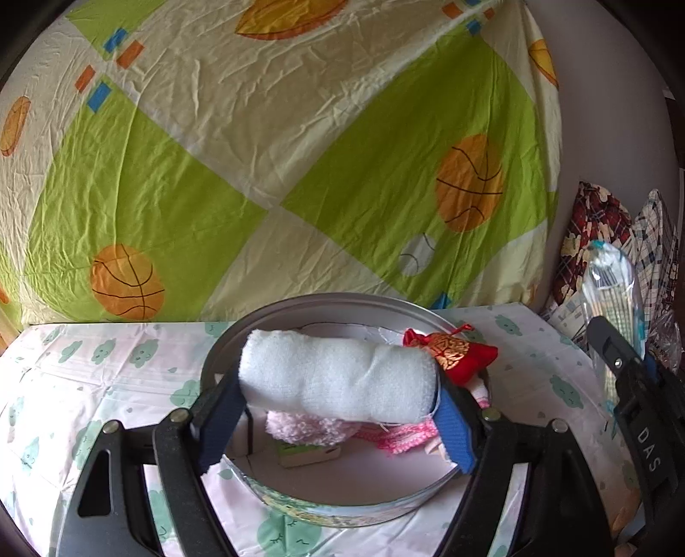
Give an estimate of the distance between the red pouch at (453,355) and the point at (308,454). Measure in cm.

14.2 centimeters.

Depth of the point at (266,268) from the viewer in cm?

37.2 centimeters.

Which is closer: the pink knit at (398,441), the point at (227,149)?

The pink knit at (398,441).

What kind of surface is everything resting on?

A white cloth with green prints

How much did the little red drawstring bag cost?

I can't tell its price from the photo.

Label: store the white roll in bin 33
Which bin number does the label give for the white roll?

The label says bin 33.

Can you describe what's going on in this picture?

A black two-fingered gripper holds a white fabric roll over a round tin containing pink fuzzy items and a red pouch, with a green and cream sports-ball patterned cloth hanging behind.

what depth is the red pouch at (453,355) at
Measure in cm.

19.6 centimeters.

